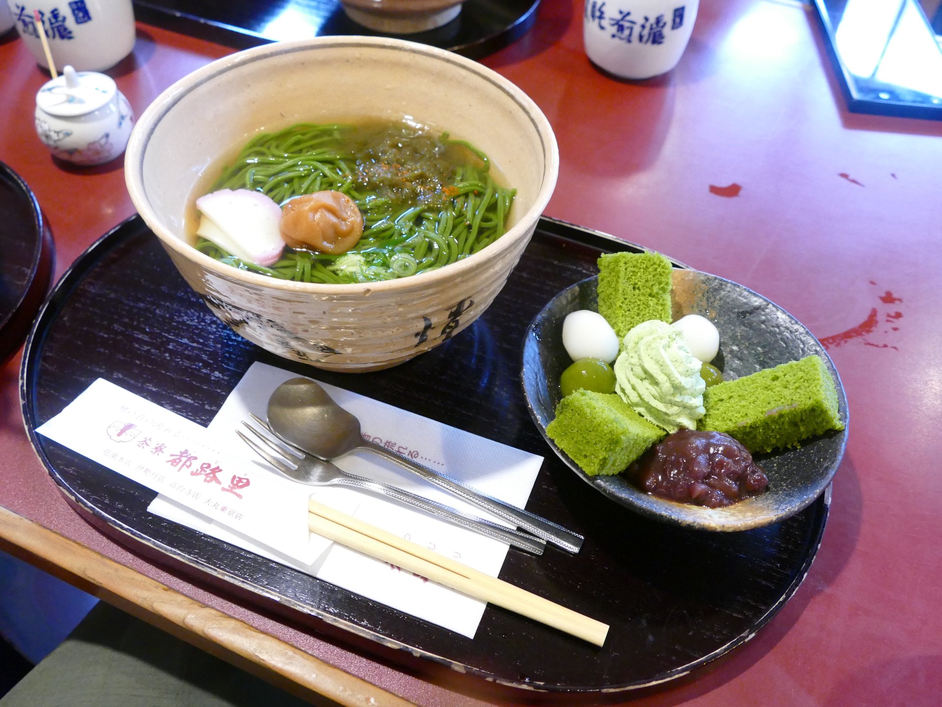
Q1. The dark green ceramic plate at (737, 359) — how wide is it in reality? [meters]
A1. about 0.159 meters

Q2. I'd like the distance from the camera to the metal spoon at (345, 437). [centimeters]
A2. about 39.3 centimeters

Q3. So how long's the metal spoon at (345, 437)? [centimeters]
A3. about 15.3 centimeters

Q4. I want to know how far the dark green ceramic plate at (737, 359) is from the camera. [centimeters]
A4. about 43.1 centimeters

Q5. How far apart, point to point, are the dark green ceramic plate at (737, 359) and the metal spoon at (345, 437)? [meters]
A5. about 0.194 meters

